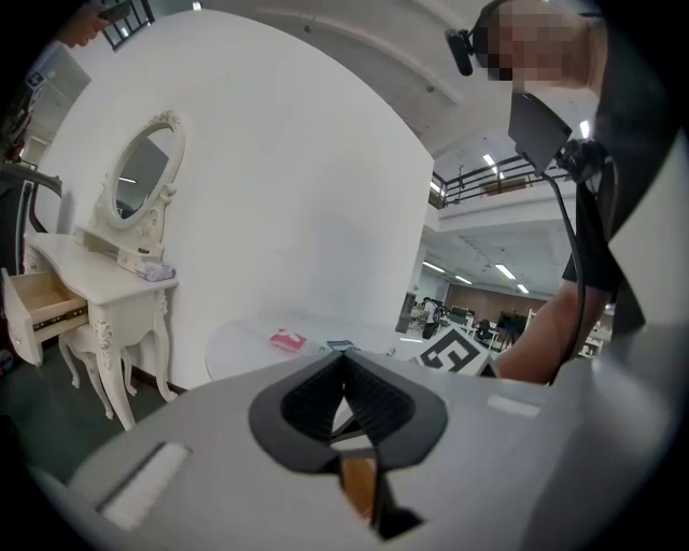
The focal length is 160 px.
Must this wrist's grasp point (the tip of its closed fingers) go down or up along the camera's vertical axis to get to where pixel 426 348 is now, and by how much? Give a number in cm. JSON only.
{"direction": "down", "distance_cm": 3.0}

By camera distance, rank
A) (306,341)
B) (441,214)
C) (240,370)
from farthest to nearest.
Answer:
(441,214) > (306,341) > (240,370)

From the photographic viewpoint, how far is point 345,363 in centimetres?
10.0

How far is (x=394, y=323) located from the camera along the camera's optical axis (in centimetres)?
99.8

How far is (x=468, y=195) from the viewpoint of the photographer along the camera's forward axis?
2786 mm

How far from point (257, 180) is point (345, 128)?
59.4 centimetres

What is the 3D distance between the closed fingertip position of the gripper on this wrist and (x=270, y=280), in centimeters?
70.7

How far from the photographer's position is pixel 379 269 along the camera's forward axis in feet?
3.004

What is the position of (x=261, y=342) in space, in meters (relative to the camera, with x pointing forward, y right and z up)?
(0.415, -0.237, -0.192)

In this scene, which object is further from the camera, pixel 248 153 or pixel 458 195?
pixel 458 195

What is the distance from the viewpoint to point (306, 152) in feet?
2.336

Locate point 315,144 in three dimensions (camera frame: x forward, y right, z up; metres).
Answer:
(0.723, -0.150, 0.699)

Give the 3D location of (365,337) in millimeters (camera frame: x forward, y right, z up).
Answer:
(699, 96, -277)

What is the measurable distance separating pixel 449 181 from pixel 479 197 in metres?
1.105

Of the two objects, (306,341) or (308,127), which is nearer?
(306,341)

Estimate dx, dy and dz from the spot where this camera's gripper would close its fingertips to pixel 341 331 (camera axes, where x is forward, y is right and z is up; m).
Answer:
(0.580, -0.018, -0.194)

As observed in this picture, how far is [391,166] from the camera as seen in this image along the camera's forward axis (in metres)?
0.883

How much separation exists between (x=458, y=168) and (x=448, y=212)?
2655mm

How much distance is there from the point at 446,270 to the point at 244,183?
6.280 m

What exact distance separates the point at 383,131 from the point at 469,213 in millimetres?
2522

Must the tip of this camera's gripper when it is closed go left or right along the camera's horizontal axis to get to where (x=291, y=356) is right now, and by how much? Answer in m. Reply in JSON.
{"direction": "left", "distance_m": 0.150}

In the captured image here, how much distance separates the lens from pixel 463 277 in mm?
5406

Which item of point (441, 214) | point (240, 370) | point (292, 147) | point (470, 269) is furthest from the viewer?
point (470, 269)

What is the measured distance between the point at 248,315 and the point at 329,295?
1.363ft

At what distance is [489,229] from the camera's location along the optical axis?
85.19 inches

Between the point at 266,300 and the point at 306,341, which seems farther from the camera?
the point at 266,300

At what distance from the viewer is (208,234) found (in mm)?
605
